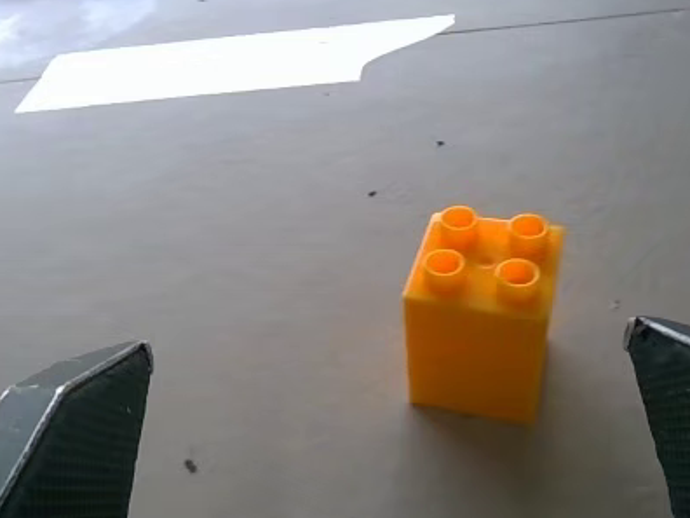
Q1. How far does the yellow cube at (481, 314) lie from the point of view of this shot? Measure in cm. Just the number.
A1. 14

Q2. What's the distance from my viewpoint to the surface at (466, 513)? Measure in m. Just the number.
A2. 0.13

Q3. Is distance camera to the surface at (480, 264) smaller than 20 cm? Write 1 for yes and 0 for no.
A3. 1

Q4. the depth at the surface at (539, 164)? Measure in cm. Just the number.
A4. 23

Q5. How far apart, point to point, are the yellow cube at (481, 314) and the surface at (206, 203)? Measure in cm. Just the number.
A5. 12

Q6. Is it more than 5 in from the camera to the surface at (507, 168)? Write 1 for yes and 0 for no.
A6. 1

